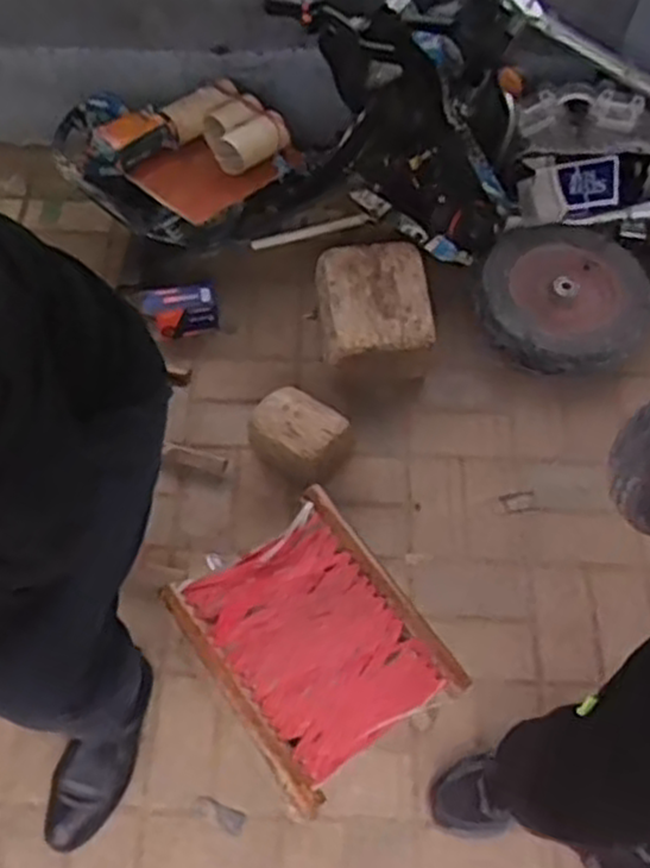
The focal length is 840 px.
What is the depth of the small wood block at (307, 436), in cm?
138.5
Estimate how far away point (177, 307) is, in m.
1.514
